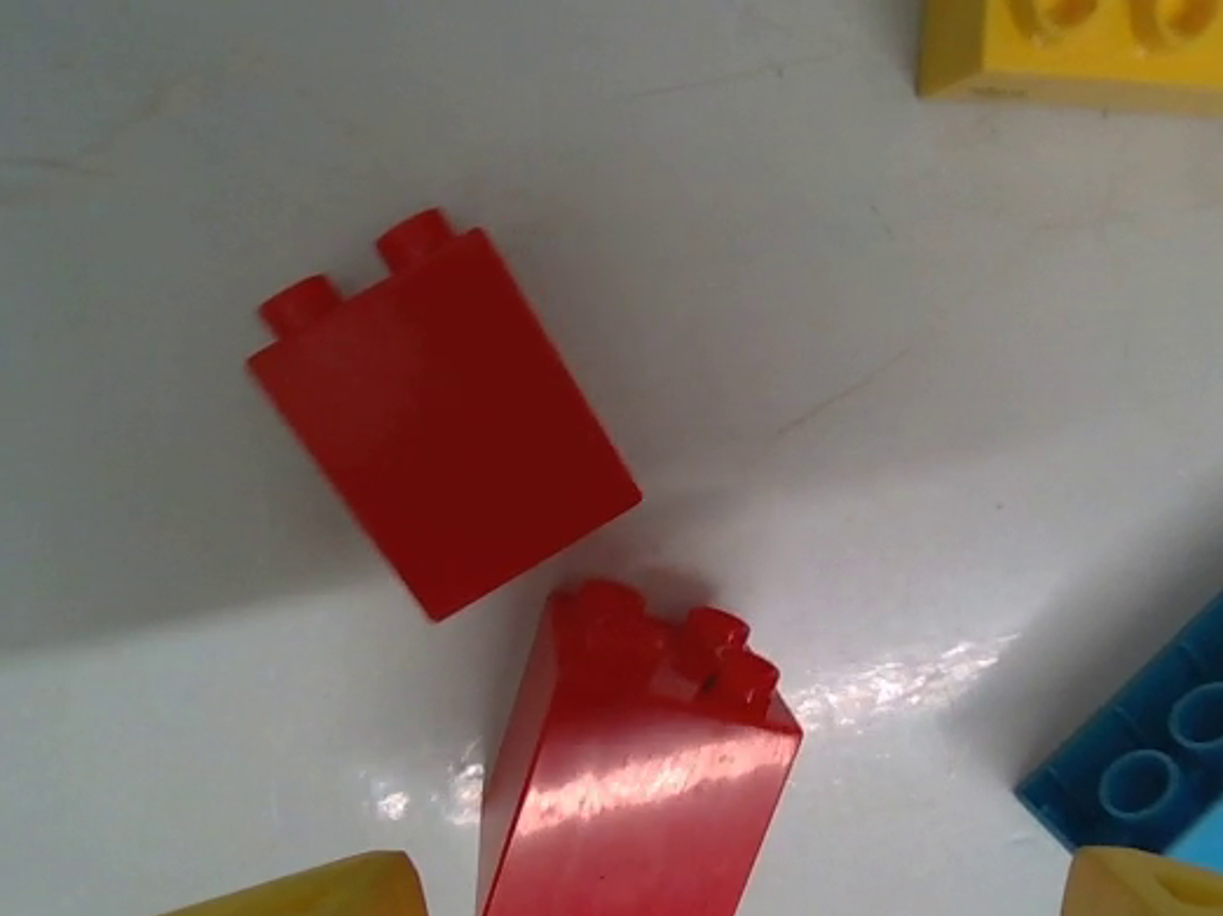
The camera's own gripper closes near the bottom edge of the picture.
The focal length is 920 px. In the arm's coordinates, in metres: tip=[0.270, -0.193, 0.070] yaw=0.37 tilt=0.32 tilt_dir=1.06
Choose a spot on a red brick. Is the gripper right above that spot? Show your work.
Red brick: pixel (633, 781)
Going straight down, the gripper lands at: (699, 797)
Offset right in the image ≈ -0.008 m
Offset up in the image ≈ 0.003 m
Image right, in the arm's axes = (cos(yaw), sin(yaw)) = (cos(0.37), sin(0.37)) = (0.932, 0.362)
Image up, in the arm's axes = (-sin(yaw), cos(yaw)) = (-0.362, 0.932)
Move = offset right × image right + offset up × image up = -0.008 × (0.932, 0.362) + 0.003 × (-0.362, 0.932) = (-0.009, 0.000) m
Target = tip + move = (0.270, -0.193) + (-0.009, 0.000) = (0.261, -0.193) m
Length of the move = √((-0.009)² + 0.000²) = 0.009 m
Lined up (within 0.02 m)? 0.009 < 0.02, so yes
